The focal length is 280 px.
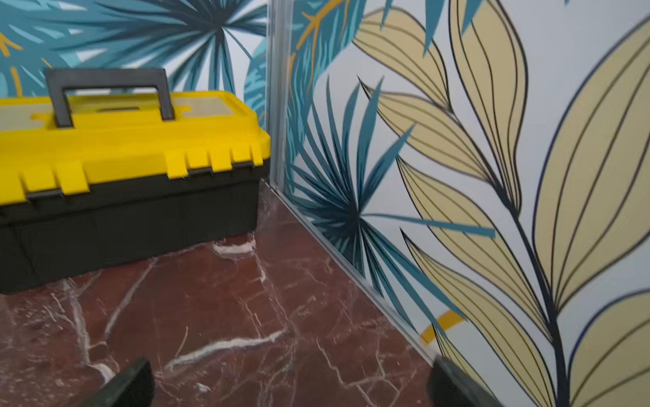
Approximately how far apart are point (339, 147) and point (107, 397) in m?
0.424

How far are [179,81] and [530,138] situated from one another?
49.6 cm

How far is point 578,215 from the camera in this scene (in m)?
0.248

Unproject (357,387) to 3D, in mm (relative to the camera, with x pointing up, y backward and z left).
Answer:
(-175, -289, -31)

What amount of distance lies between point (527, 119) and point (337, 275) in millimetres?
268

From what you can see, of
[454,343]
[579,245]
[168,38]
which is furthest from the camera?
[168,38]

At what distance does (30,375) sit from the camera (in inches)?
9.14

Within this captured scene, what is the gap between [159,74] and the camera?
0.338 m

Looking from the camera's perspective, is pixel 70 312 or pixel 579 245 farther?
pixel 70 312

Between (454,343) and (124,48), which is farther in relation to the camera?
(124,48)

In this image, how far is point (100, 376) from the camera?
0.805ft

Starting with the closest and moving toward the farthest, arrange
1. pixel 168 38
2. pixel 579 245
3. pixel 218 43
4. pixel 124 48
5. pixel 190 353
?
pixel 579 245, pixel 190 353, pixel 124 48, pixel 168 38, pixel 218 43

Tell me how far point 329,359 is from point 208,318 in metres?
0.147

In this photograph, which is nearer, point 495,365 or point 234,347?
point 234,347

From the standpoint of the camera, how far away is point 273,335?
0.315 m

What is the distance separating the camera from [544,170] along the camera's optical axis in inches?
10.18

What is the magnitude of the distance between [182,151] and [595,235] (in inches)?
15.20

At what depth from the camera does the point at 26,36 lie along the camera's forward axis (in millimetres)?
334

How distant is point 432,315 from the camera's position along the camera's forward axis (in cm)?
38.7

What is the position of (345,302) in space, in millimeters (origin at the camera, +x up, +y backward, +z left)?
(-121, -372, -25)

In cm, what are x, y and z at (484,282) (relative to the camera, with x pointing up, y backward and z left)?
(-7.9, -32.2, -16.6)

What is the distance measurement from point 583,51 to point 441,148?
0.405ft

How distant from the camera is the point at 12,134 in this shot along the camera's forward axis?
0.759 ft
